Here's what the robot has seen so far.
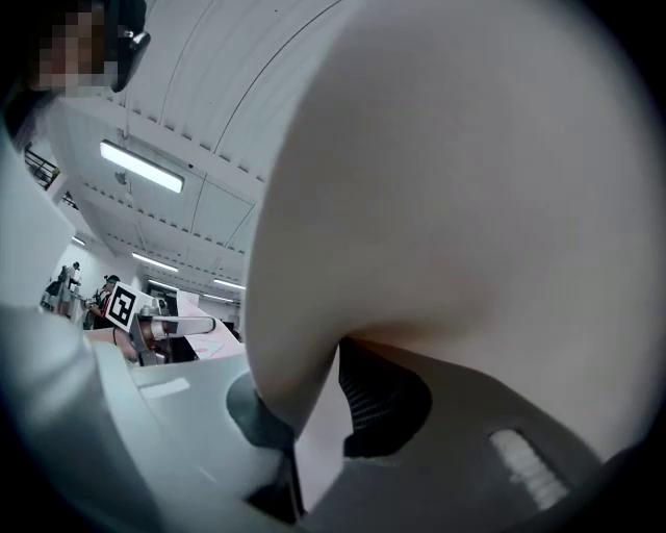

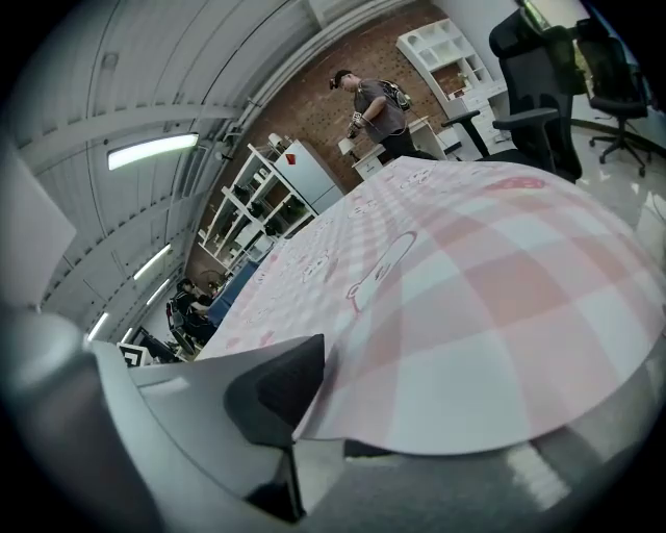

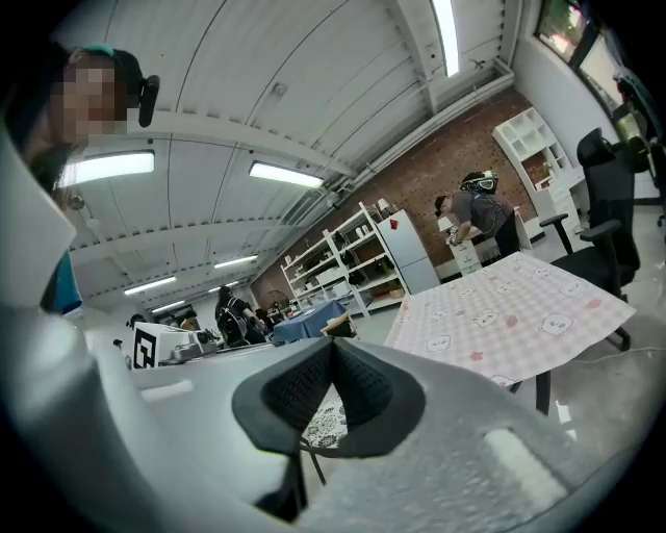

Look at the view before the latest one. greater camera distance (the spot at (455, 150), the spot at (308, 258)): The spot at (455, 150)
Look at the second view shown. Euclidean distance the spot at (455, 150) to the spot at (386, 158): 1.22 m
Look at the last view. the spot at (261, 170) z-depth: 1.55 m
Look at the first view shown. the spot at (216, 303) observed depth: 5.96 m
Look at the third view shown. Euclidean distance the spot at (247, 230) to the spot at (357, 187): 2.48 m
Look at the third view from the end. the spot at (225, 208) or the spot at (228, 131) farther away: The spot at (225, 208)
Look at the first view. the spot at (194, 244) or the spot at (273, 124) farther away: The spot at (194, 244)
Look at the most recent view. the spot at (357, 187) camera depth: 3.06 m
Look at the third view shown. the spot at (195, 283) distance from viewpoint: 4.17 m
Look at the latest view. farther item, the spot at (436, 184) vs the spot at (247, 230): The spot at (247, 230)
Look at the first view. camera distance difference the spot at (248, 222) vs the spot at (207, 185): 0.67 m
